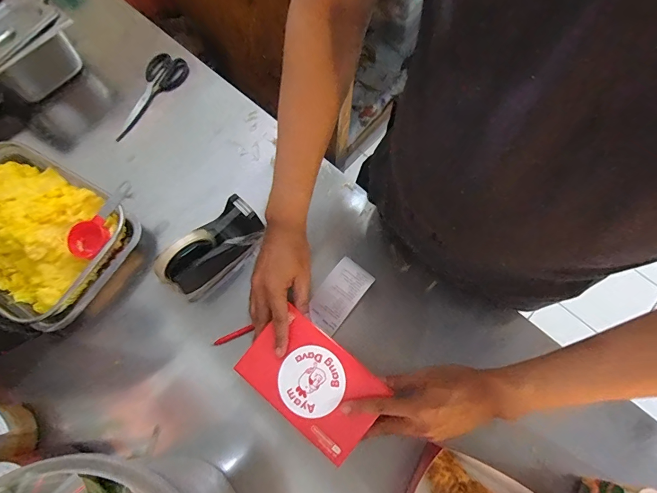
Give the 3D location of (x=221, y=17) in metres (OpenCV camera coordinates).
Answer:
(-0.350, -0.742, 1.218)

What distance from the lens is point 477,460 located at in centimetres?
49.4

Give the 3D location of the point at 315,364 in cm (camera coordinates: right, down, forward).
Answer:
(-1.7, 14.6, 47.2)

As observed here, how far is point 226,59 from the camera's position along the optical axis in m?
1.261

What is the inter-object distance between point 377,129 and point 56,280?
48.74 inches

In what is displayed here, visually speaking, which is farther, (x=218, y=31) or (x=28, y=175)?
(x=218, y=31)

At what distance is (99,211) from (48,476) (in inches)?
14.39

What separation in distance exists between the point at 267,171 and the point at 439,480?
0.512 metres

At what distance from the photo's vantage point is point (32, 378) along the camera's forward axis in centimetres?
54.3

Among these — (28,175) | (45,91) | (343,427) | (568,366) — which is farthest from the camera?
(45,91)

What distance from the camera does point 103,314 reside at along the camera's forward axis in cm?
59.7

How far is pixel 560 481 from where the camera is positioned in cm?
48.7

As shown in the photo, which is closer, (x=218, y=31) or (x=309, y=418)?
(x=309, y=418)

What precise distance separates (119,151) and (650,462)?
0.897 m

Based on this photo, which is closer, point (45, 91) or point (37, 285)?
point (37, 285)

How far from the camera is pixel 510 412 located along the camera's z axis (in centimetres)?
41.5

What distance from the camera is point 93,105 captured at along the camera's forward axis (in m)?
0.764

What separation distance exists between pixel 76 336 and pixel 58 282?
9.1 cm

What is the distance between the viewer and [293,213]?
47.8 centimetres

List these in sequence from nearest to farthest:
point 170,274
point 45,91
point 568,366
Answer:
1. point 568,366
2. point 170,274
3. point 45,91

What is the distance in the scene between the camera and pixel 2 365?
50.0cm

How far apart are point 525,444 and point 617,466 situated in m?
0.108

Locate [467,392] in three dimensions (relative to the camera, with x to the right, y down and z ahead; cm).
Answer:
(15.5, 16.3, 43.1)
